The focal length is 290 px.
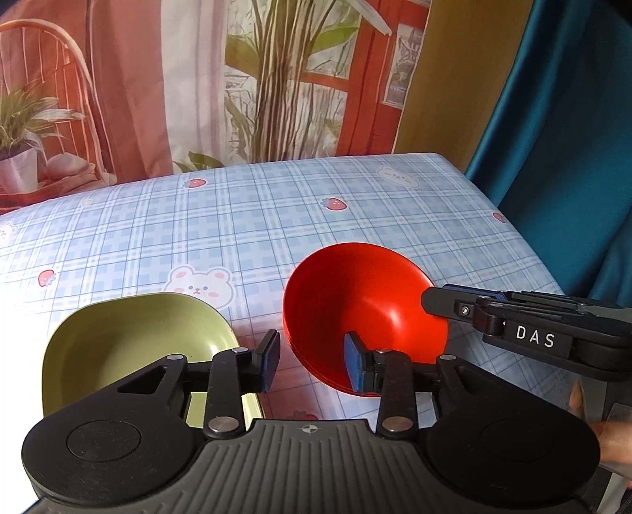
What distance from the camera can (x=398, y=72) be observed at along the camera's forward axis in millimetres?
389

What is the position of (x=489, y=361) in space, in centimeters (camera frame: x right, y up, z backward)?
(17.5, -9.2, -23.9)

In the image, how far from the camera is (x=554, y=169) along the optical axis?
1.070 ft

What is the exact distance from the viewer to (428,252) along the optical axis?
322 millimetres

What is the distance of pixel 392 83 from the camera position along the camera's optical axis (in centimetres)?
40.5

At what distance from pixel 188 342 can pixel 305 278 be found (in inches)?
3.83

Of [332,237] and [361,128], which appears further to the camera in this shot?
[361,128]

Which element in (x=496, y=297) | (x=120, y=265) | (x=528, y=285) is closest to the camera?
(x=496, y=297)

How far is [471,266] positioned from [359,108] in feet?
0.992

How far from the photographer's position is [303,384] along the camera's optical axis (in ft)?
0.698

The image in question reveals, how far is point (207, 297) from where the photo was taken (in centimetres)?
25.1

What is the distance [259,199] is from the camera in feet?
1.135

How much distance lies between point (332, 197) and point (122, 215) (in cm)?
26.5

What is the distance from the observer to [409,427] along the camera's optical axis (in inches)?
2.26

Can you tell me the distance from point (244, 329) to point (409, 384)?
0.181 meters

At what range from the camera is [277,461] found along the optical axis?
4.8 centimetres

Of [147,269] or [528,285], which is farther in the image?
[528,285]

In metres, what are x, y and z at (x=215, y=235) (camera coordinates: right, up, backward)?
(-0.100, 0.033, -0.301)

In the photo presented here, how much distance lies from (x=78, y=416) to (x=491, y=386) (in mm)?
111

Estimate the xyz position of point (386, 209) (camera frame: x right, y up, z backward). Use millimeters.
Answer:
(97, 73, -364)

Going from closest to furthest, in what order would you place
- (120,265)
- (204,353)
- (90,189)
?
(204,353), (120,265), (90,189)

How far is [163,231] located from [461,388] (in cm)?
31.2

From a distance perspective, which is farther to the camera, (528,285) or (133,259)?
(528,285)
